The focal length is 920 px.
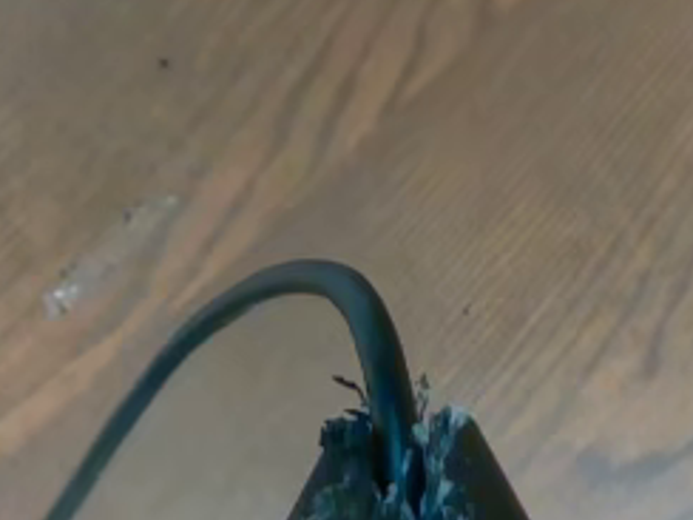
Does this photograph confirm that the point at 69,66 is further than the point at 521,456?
Yes

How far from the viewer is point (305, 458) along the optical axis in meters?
0.448

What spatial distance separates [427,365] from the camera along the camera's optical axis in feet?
1.472

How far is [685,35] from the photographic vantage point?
1.494ft

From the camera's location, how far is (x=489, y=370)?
44.6cm

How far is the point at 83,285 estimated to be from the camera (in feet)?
1.523

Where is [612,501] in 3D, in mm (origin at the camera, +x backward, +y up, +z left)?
(-437, -112, -124)

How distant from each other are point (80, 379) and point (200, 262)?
0.261 feet

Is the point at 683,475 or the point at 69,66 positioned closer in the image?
the point at 683,475

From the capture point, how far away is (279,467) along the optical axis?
17.69 inches

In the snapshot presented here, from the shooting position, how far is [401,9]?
0.467 meters

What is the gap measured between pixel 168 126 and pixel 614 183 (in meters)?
0.226

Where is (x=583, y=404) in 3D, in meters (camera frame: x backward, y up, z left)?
(-0.442, -0.068, -0.113)

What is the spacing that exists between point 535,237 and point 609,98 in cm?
8.1

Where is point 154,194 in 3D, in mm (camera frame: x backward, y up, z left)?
(-466, 33, 95)

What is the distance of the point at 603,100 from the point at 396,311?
0.148 metres

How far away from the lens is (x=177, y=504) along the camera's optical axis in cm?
45.1

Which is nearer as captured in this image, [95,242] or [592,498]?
[592,498]

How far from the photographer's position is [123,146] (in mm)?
470

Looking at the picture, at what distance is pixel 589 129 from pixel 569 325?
0.098 meters

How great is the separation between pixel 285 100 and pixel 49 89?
12.2 cm
